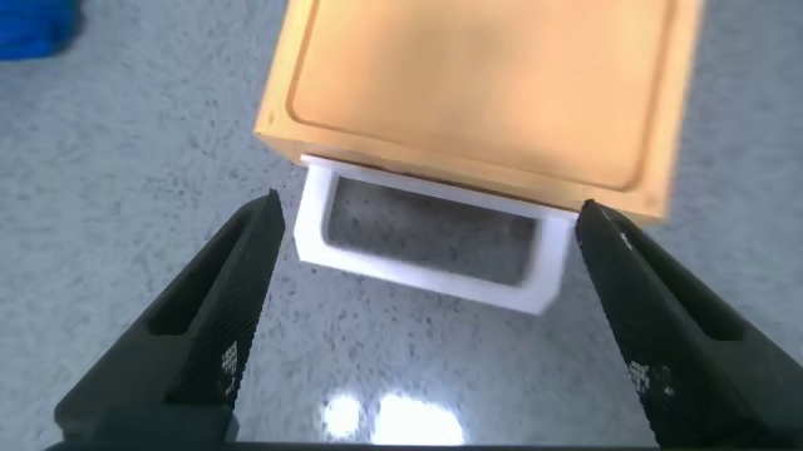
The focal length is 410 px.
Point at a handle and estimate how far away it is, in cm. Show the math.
Pixel: (528, 296)
Edges: (300, 208), (564, 265)
Size in the image = √((564 - 300)² + (265 - 208)²) = 270 px
Real size ≈ 14.6 cm
Depth = focal length × real size / size in the image = 410 × 14.6 / 270 = 22.2 cm
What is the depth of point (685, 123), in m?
0.261
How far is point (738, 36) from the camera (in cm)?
26.4
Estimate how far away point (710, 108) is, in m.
0.261
